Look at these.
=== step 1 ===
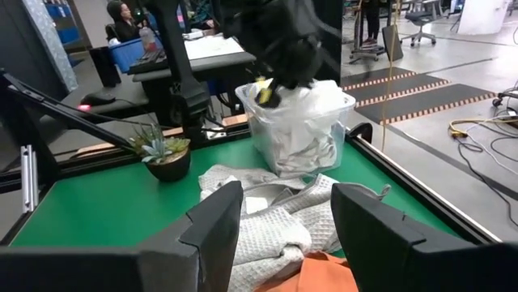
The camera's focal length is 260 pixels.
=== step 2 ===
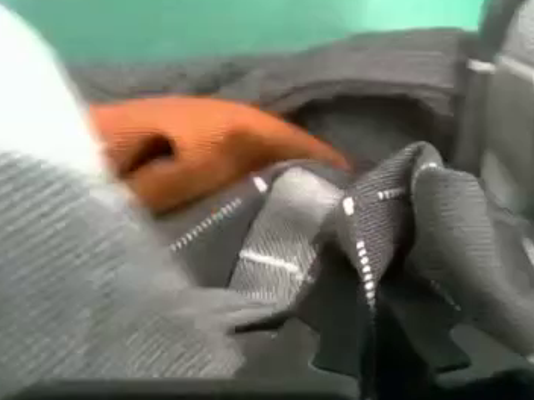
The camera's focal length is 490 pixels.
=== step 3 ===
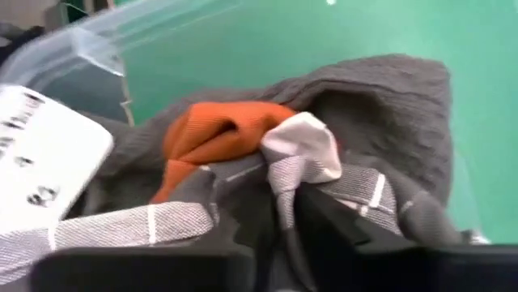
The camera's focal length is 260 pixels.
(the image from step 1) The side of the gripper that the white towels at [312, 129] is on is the right.
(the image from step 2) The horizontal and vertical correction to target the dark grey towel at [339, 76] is 0.6 centimeters to the left and 4.2 centimeters up.
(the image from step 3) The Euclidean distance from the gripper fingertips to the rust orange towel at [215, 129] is 3.9 centimeters.
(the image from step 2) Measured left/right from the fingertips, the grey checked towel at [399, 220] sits 0.6 centimeters to the right.
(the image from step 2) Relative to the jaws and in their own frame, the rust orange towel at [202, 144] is 3.4 centimeters to the left, 2.9 centimeters up and 0.4 centimeters forward.
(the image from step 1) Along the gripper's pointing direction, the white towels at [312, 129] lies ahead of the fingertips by 36.9 centimeters.
